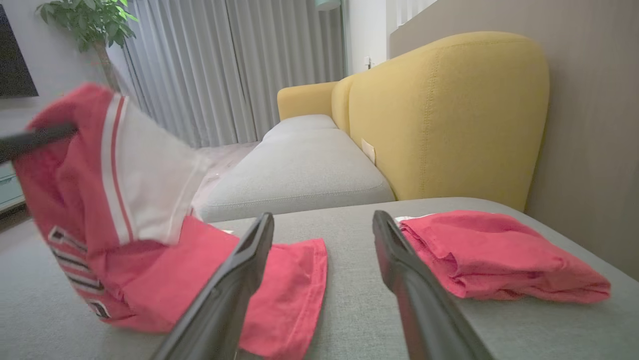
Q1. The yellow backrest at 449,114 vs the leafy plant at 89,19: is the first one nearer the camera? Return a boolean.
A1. true

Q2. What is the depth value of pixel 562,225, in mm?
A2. 541 millimeters

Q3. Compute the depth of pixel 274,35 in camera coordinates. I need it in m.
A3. 3.321 meters

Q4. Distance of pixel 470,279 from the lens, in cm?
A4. 22.7 centimeters

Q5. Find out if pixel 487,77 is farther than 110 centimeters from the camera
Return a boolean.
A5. false

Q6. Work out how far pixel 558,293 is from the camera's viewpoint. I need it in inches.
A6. 8.8 inches

